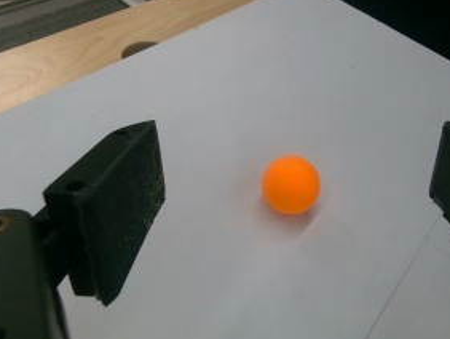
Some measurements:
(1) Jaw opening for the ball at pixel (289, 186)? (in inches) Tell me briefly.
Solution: The real width of the ball at pixel (289, 186) is roughly 1.5 inches.
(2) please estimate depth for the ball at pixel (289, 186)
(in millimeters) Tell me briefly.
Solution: The ball at pixel (289, 186) sits 222 millimeters from the camera.
